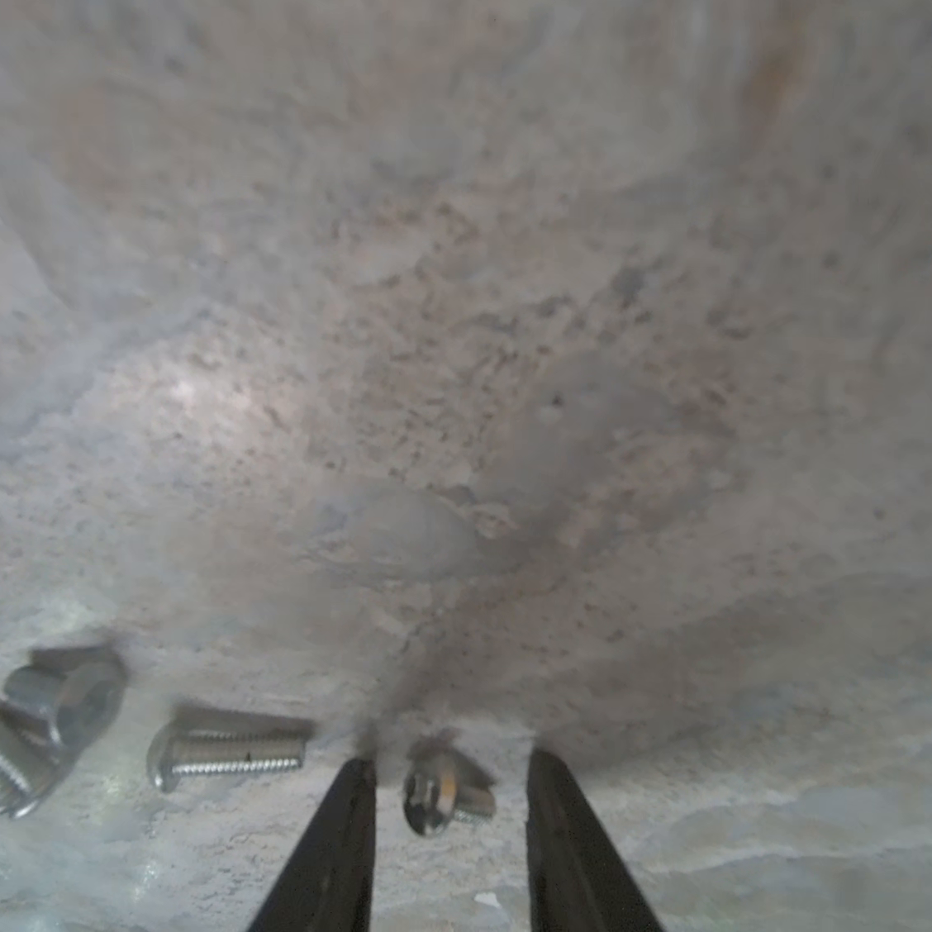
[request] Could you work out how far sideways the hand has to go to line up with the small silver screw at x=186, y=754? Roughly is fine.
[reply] 0.04 meters to the left.
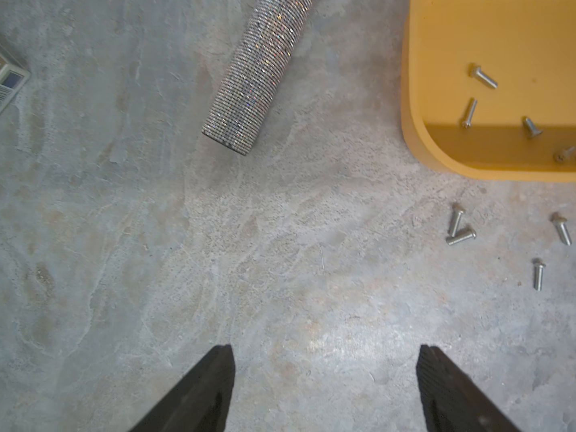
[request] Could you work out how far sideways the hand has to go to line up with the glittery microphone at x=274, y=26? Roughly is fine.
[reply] 0.04 meters to the left.
